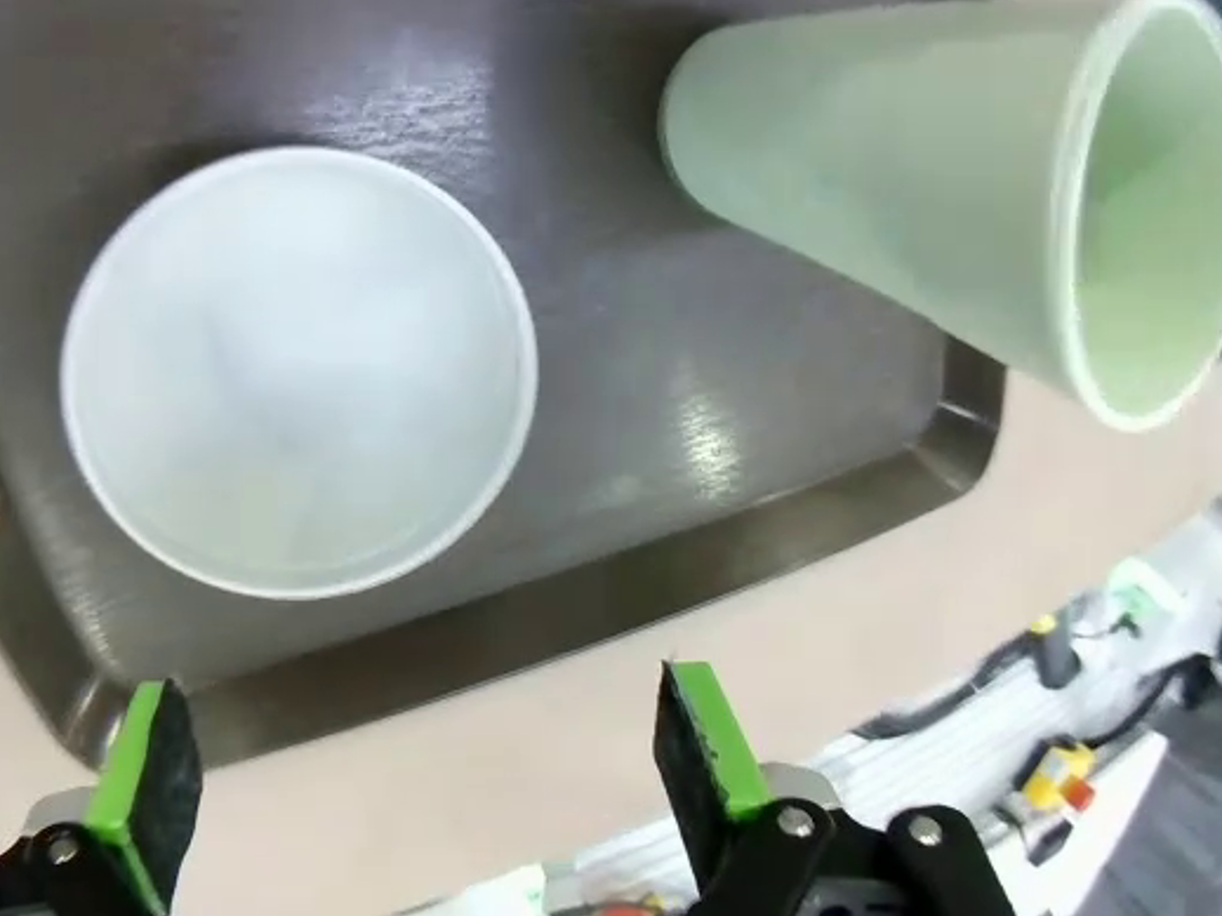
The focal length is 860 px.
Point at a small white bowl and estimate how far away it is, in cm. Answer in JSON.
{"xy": [297, 373], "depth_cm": 24.4}
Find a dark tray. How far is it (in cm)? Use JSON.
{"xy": [20, 45], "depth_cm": 19.1}
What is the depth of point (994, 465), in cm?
37.8
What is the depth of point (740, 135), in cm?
20.8
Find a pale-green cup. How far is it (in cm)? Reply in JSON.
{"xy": [1025, 168], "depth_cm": 11.6}
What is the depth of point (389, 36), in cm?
22.2
